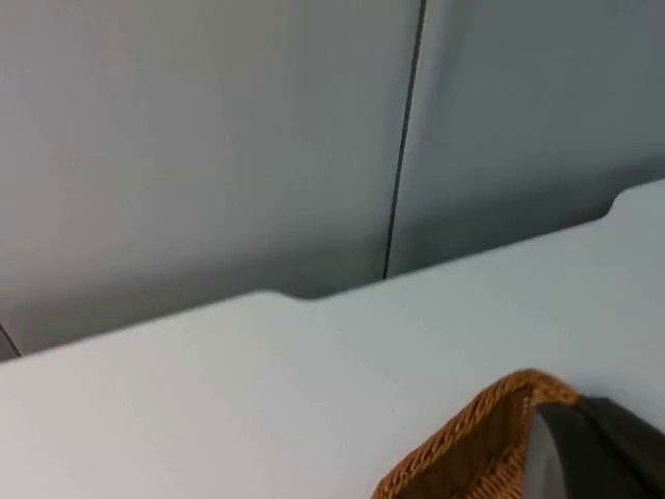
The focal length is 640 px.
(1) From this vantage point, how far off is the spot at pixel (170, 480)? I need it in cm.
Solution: 53 cm
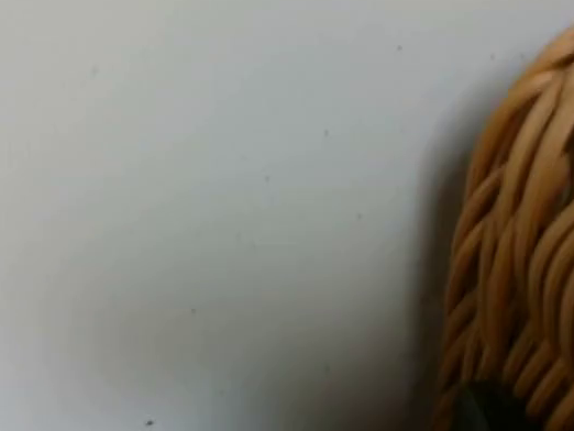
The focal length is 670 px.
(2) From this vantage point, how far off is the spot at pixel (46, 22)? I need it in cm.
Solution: 9 cm
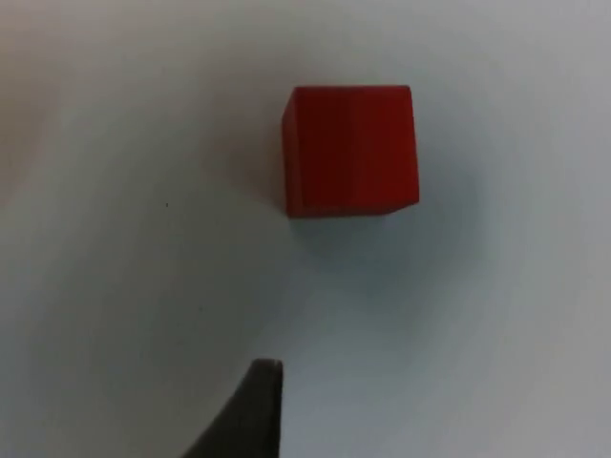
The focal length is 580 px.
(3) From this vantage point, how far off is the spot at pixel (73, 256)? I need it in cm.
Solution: 26 cm
